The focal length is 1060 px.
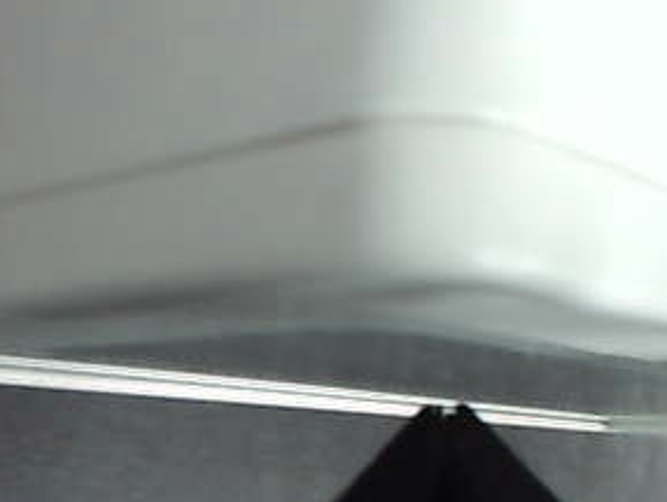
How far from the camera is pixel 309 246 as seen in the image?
92mm

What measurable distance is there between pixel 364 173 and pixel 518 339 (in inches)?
1.80

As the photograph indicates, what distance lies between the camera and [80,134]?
0.381 ft

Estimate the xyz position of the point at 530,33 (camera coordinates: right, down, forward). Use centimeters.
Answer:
(1.8, -2.0, 9.5)

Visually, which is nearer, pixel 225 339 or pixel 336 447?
pixel 225 339

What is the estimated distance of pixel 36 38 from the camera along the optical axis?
0.411ft

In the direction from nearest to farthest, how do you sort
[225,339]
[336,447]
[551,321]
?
[551,321] < [225,339] < [336,447]

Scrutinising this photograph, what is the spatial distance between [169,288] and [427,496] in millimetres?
33

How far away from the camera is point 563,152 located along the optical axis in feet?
0.316

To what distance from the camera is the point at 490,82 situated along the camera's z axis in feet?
0.301

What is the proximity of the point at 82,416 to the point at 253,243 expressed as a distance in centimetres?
21.0

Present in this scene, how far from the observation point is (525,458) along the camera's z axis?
0.423 m

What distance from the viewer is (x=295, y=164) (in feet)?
0.308

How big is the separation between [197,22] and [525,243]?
0.040m

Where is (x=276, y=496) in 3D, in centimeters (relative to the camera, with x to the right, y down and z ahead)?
(-1.7, 7.6, 33.4)

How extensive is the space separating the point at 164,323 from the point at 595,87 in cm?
6.0

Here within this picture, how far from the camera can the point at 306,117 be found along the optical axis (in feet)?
0.307

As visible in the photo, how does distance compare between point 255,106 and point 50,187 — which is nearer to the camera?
point 255,106

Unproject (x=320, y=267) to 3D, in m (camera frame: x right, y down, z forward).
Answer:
(-0.001, 0.001, 0.092)

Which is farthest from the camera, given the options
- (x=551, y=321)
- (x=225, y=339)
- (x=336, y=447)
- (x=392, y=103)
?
(x=336, y=447)

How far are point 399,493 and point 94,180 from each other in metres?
0.045

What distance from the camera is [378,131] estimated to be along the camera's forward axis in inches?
3.54
